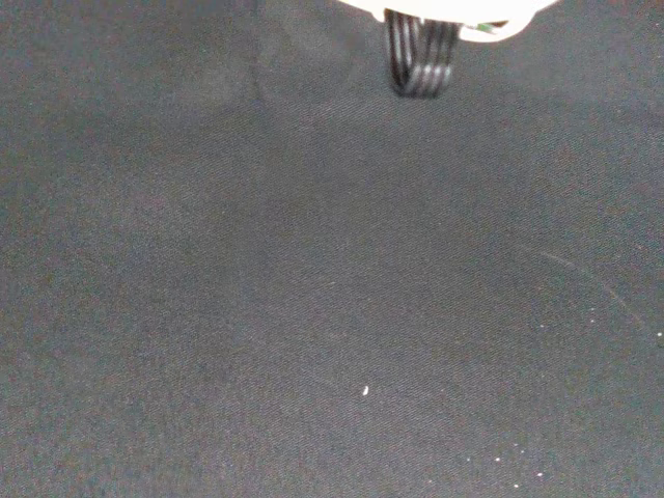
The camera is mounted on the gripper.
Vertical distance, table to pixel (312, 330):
0.00 m.
